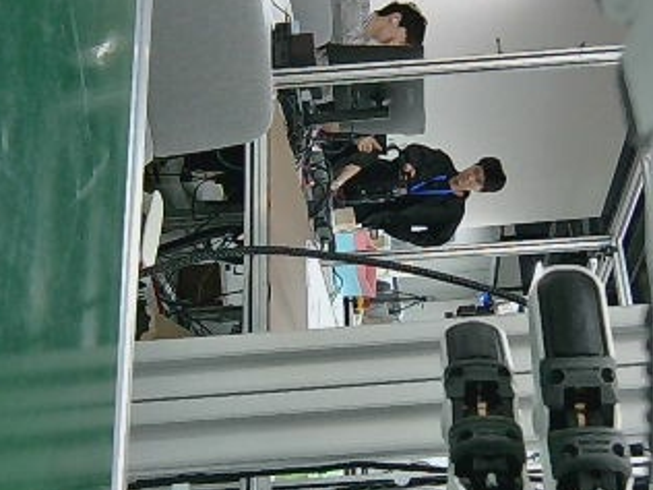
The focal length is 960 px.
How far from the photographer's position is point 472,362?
9.39 inches

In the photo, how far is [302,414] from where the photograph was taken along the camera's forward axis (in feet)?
1.457

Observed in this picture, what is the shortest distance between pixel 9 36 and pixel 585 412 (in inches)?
7.42

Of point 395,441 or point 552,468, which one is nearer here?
point 552,468

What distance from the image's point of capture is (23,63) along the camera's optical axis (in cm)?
28.7

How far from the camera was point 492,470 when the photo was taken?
207 millimetres

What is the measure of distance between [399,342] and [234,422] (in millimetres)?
86

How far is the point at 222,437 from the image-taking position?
44.5 cm

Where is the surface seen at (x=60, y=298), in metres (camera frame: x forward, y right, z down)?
(0.297, -0.080, 0.017)

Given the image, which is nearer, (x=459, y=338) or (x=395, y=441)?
(x=459, y=338)

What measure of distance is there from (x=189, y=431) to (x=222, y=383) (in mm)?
27

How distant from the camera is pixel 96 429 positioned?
0.317 meters

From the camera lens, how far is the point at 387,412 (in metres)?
0.441

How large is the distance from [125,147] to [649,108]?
1.044 feet

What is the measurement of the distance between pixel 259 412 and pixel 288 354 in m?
0.030

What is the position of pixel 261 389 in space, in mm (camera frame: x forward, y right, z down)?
(450, -30, 68)

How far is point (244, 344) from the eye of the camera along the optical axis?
1.504ft

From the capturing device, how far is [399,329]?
17.91 inches

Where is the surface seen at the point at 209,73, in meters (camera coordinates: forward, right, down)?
(1.750, -0.207, -0.305)

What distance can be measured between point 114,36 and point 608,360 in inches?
9.27
